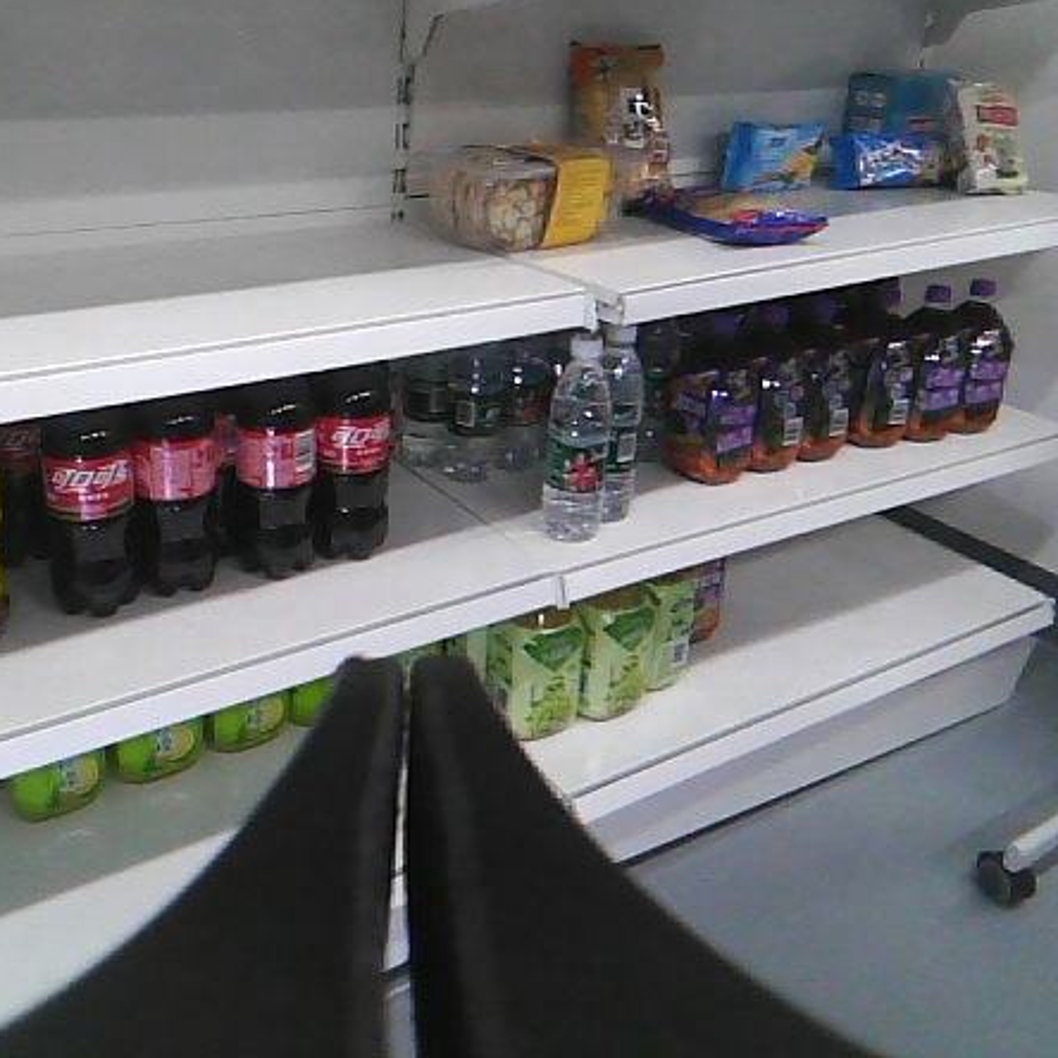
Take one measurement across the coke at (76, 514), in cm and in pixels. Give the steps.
Real size ≈ 6.9 cm
Endpoints: (48, 517), (129, 510)
Apparent size = √((129 - 48)² + (517 - 510)²) = 81 px
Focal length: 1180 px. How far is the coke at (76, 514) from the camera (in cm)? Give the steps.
Depth = focal length × real size / apparent size = 1180 × 6.9 / 81 = 100.5 cm
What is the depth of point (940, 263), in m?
1.304
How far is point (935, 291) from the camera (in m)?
1.530
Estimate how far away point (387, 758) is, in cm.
9.4
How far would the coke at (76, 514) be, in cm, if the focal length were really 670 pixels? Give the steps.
Depth = focal length × real size / apparent size = 670 × 6.9 / 81 = 57.1 cm
